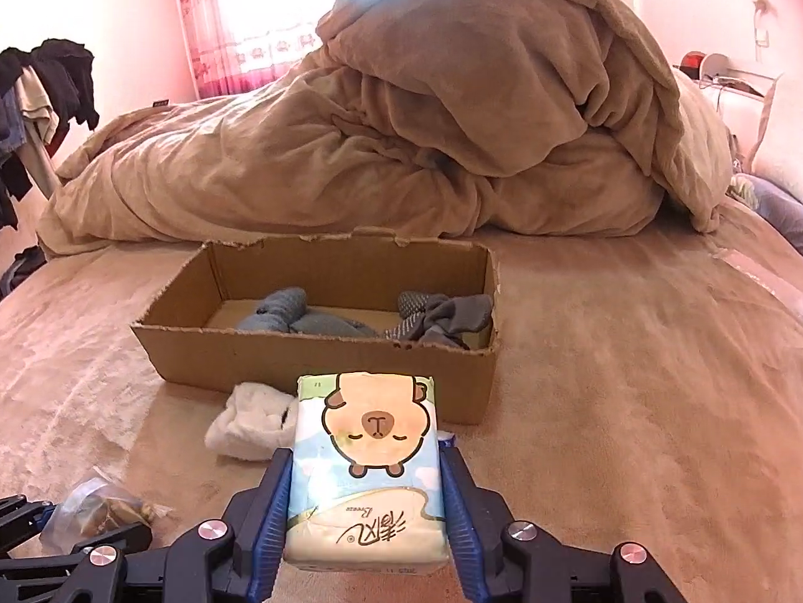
Of the two objects, the cartoon bear and the tissue pack, the one with the shorter real length is the cartoon bear.
the tissue pack is the destination; in depth from the camera, the cardboard box at (x=356, y=275) goes closer
For the cardboard box at (x=356, y=275) versus the cartoon bear in the camera frame, the vertical direction is up.
Vertical direction in the photo, the tissue pack to the cardboard box at (x=356, y=275): up.
Pushing the cardboard box at (x=356, y=275) to the cartoon bear moves it, in depth from the camera, closer
